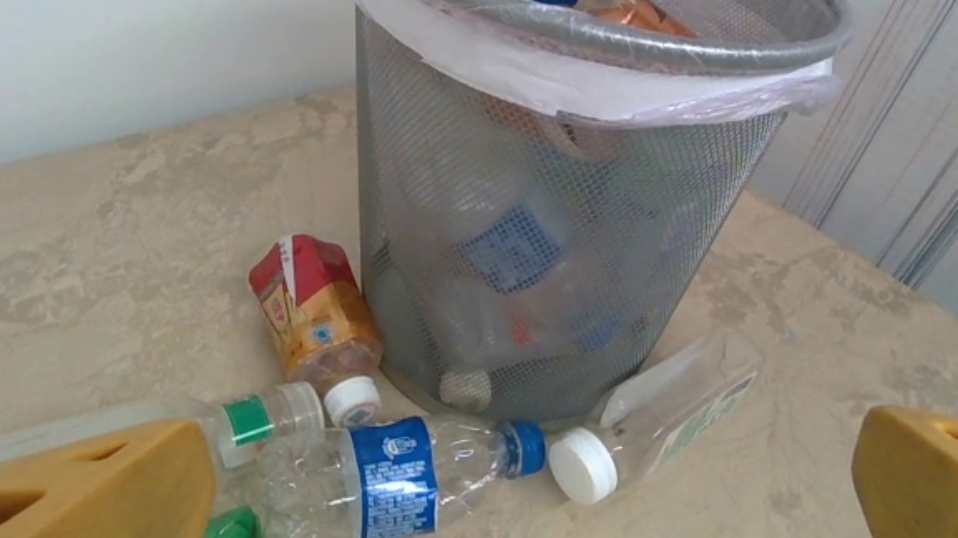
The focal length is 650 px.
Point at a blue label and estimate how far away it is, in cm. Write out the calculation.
Position in the image: (392, 454)
Endpoints: (361, 485), (435, 477)
Apparent span = sqrt((435 - 361)^2 + (485 - 477)^2) = 74 px
Actual span: about 3.9 cm
Depth = focal length * actual span / apparent span = 650 * 3.9 / 74 = 34.3 cm
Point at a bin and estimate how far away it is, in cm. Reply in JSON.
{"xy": [540, 229], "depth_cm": 29.6}
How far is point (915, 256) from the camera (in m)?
0.68
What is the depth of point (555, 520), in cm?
37.7
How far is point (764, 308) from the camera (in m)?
0.56
